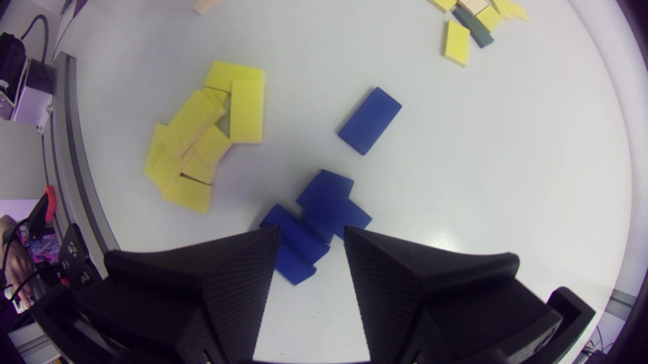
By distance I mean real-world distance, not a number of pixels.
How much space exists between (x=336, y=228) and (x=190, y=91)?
0.480 feet

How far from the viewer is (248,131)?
142mm

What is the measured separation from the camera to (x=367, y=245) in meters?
0.10

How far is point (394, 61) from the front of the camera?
0.15 meters

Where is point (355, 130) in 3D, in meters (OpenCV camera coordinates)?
(0.025, -0.025, 0.140)

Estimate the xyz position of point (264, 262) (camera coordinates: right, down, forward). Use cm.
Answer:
(-2.7, 4.8, 11.3)

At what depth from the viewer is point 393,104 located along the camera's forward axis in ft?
0.46

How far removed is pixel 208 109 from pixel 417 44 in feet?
0.51

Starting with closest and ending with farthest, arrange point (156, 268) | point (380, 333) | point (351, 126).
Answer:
point (156, 268), point (380, 333), point (351, 126)

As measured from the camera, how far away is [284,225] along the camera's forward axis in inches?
5.48

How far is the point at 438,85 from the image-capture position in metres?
0.14

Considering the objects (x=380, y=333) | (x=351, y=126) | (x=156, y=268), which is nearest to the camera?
(x=156, y=268)

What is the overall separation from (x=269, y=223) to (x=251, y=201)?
0.02 m

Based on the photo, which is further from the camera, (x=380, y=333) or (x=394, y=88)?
(x=394, y=88)

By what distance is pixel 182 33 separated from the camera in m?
0.16

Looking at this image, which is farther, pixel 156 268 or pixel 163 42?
pixel 163 42

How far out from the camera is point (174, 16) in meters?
0.16

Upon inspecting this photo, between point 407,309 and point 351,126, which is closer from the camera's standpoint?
point 407,309

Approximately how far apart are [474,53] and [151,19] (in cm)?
31.6

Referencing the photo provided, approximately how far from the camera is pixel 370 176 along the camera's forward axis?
14.4 cm

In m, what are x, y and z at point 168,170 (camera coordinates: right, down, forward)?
(-0.103, 0.000, 0.140)

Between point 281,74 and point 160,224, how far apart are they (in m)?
0.15

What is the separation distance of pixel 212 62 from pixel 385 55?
5.11 inches
